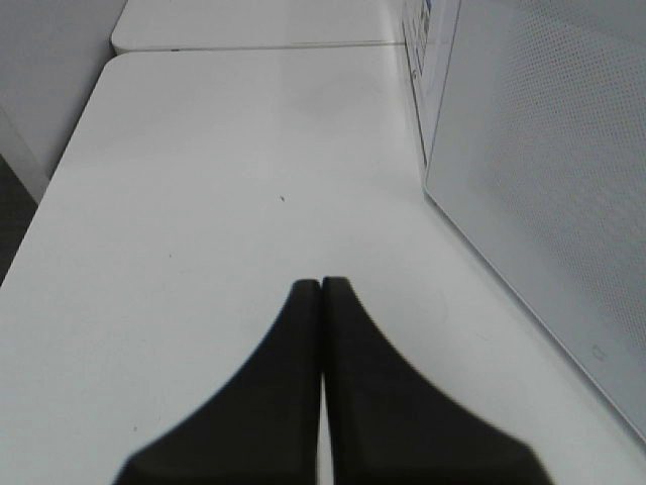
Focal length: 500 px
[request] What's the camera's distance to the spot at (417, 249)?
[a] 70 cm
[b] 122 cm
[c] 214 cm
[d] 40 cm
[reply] d
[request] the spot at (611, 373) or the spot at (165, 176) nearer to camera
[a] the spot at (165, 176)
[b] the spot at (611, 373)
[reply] b
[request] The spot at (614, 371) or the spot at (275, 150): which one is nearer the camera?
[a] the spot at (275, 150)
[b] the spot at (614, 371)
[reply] b
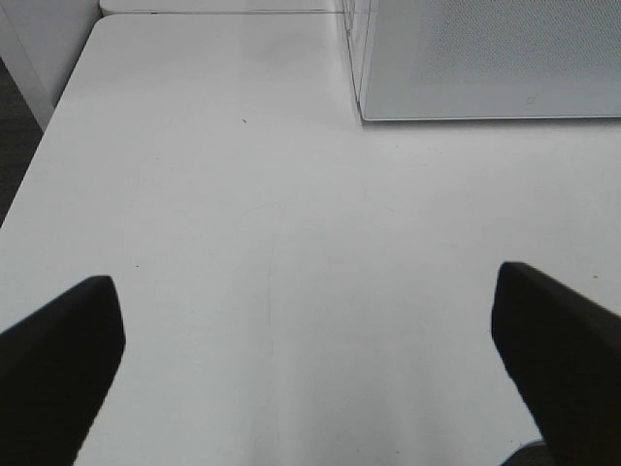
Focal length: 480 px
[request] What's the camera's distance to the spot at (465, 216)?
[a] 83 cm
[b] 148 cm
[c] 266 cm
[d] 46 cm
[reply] d
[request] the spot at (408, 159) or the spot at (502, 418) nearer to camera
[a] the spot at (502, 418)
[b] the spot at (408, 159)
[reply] a
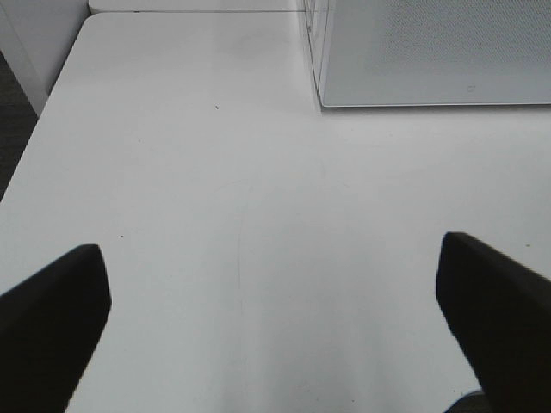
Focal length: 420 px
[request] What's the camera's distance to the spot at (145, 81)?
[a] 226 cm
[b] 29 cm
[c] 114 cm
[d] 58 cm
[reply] d
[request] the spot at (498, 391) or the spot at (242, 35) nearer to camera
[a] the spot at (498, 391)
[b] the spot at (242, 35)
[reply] a
